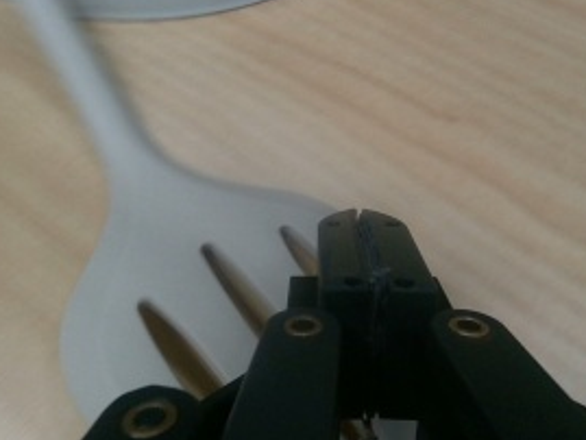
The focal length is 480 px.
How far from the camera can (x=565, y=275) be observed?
5.17 inches

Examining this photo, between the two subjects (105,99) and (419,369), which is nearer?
(419,369)

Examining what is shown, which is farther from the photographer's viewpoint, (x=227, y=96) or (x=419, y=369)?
(x=227, y=96)

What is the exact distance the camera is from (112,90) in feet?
0.517

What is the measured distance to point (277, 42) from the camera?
17.2 centimetres

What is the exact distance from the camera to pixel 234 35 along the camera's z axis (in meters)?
0.172

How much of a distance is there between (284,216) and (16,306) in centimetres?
7.4

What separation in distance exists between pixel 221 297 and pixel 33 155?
0.250 ft

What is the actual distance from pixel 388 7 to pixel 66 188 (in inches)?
5.24

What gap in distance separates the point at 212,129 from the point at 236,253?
44 mm

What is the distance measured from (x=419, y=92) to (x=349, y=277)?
10.3cm

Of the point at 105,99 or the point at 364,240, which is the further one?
the point at 105,99

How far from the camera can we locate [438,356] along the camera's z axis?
0.221 feet

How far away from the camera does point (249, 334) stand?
0.332 feet

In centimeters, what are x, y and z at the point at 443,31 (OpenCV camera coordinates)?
(5.7, -7.1, 17.8)

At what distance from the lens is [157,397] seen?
6.2 centimetres

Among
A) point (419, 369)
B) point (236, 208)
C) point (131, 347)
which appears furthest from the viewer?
point (236, 208)

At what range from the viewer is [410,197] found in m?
0.143

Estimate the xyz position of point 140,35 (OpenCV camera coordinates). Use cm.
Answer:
(-5.4, -6.5, 17.0)

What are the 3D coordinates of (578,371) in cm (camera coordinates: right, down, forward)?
(7.4, 3.9, 11.8)

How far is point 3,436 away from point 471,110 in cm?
16.2

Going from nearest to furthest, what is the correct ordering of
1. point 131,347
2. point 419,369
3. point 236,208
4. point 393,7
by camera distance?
1. point 419,369
2. point 131,347
3. point 236,208
4. point 393,7

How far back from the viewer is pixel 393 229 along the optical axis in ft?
0.317
